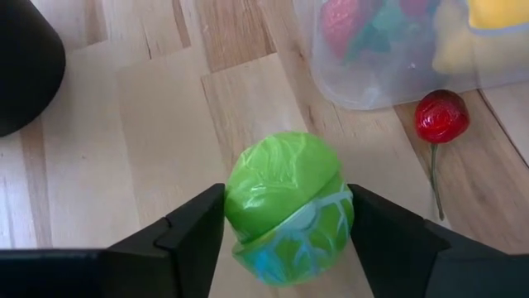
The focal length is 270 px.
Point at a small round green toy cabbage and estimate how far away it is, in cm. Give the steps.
Position in the image: (289, 206)
Endpoints: (276, 134), (303, 282)
Span in the image = sqrt((303 - 276)^2 + (282 - 134)^2) = 150 px
Real span ≈ 5.1 cm
Depth = focal length * real span / span in the image = 270 * 5.1 / 150 = 9.2 cm
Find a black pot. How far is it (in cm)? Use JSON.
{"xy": [31, 49], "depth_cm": 12.7}
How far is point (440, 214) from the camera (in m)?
0.112
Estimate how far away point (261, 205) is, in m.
0.085
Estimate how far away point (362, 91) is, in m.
0.128
